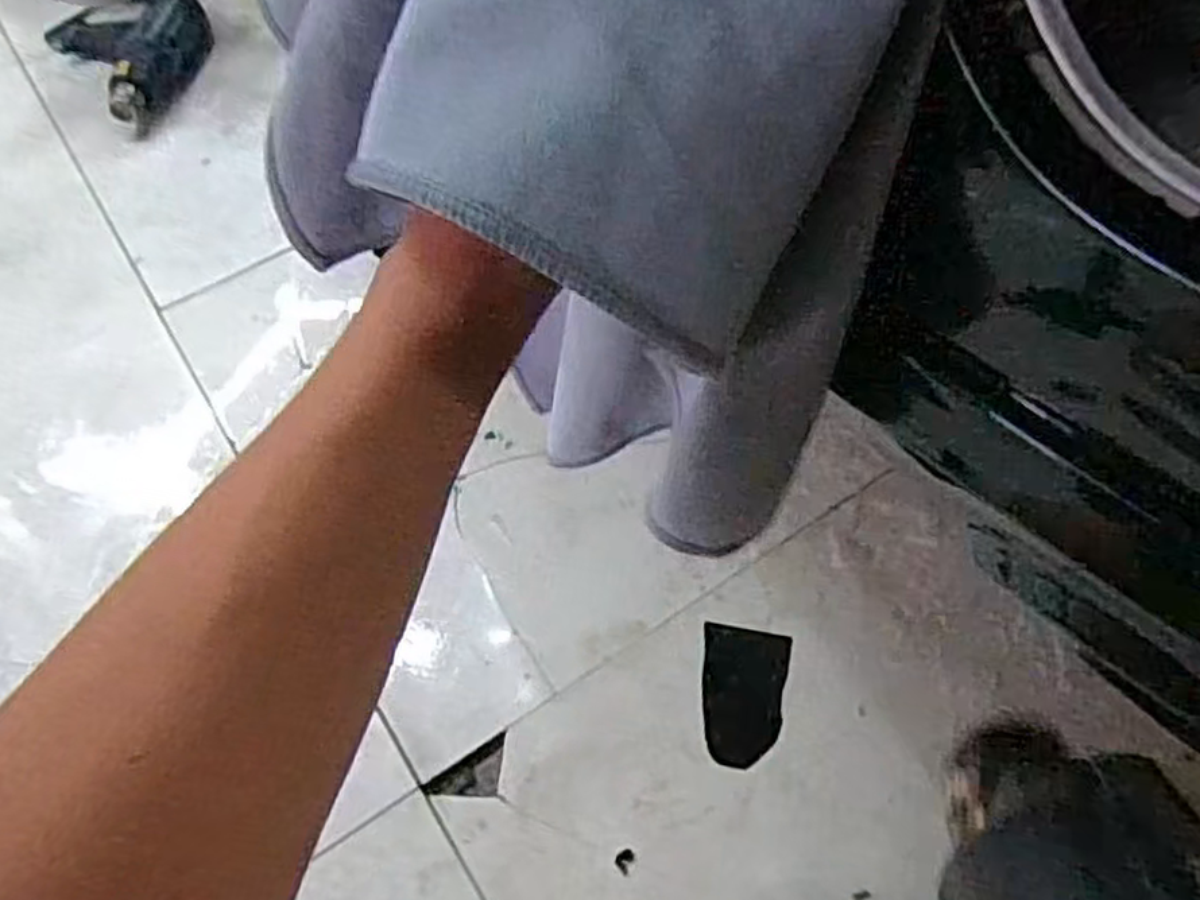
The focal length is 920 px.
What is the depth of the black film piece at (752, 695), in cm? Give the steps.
Edge pixels: (748, 628), (731, 768)
Physical size ≈ 10.6 cm
Size in the image = √((748 - 731)² + (768 - 628)²) = 141 px
Depth = focal length · physical size / size in the image = 920 · 10.6 / 141 = 69.2 cm
